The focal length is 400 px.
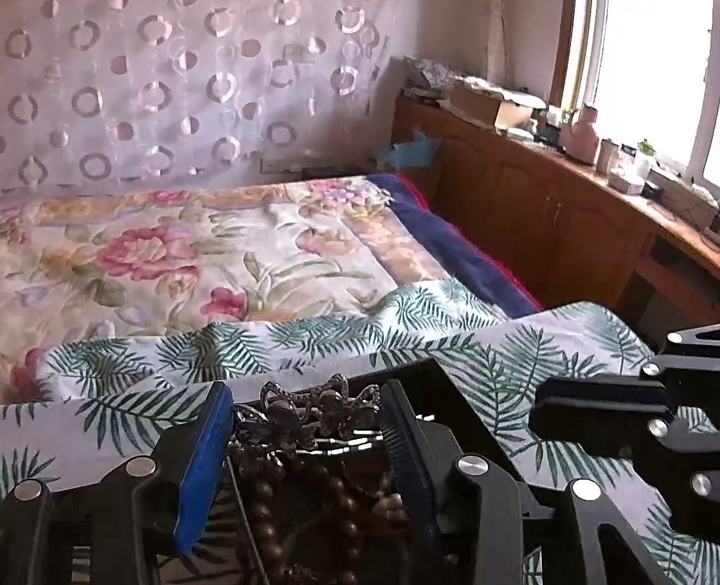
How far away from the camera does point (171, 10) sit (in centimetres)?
125.8

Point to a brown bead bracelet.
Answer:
(333, 497)

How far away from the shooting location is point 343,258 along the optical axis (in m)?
0.966

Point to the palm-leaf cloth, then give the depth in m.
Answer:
(102, 407), 0.215 m

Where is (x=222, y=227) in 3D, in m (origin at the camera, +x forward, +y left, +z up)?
(1.011, 0.369, 0.176)

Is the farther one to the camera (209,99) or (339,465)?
(209,99)

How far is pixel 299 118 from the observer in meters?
1.837

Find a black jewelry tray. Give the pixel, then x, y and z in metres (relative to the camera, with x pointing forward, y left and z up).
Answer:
[443,387], at (0.217, -0.048, -0.054)

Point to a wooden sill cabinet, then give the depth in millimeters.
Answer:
(565,214), 1296 millimeters

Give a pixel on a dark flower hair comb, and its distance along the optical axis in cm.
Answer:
(301, 410), 19.9 cm

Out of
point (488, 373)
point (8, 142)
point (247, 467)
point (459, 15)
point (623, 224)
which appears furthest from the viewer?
point (459, 15)

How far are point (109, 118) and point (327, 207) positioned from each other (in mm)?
1164

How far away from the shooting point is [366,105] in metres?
1.946

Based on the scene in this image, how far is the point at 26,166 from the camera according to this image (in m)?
1.285

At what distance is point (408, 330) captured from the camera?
28.08 inches

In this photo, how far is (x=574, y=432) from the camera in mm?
118

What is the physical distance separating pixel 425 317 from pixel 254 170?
1.477 m

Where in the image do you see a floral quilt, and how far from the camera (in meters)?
(179, 265), 0.836 meters

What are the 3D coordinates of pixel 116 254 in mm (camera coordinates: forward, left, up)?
(826, 588, 93)

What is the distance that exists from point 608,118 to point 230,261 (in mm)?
1567

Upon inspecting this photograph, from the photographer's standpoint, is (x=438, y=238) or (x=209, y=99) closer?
(x=438, y=238)

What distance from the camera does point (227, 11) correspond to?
1.377 m

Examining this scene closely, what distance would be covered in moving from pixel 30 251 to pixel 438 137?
69.03 inches
